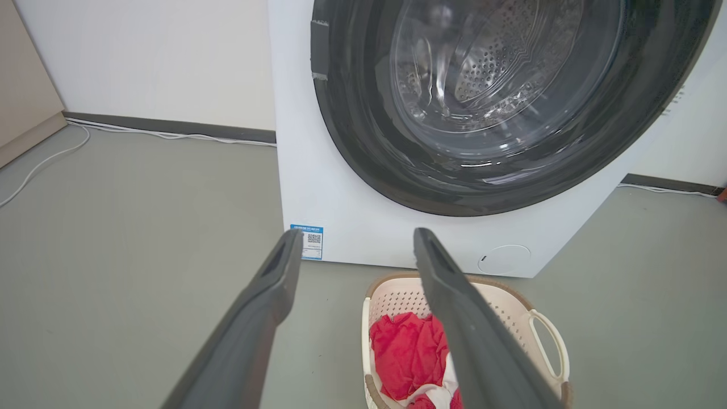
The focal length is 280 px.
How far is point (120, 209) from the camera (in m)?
0.759
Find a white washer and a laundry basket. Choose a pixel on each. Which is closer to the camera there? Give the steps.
White washer: pixel (468, 109), depth ≈ 48.4 cm
Laundry basket: pixel (395, 294), depth ≈ 56.6 cm
Compare the depths: 48.4 < 56.6
Answer: white washer
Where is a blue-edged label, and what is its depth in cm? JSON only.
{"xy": [311, 232], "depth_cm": 64.8}
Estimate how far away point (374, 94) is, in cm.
42.7
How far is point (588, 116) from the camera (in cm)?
43.1
